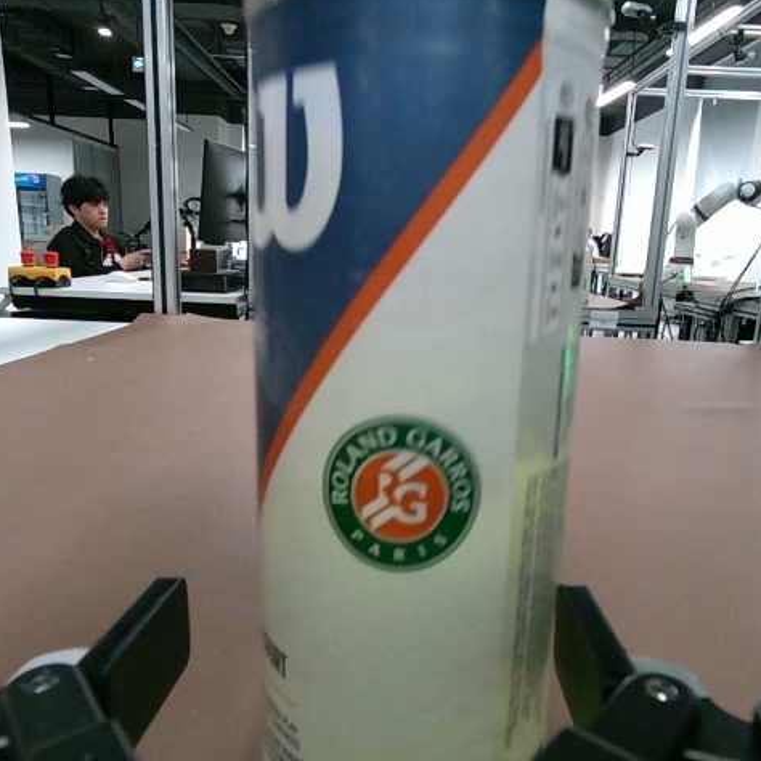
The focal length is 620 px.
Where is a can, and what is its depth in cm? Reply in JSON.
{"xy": [426, 122], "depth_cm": 9.9}
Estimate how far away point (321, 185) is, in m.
0.106
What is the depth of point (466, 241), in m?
0.105
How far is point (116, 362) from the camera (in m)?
0.794
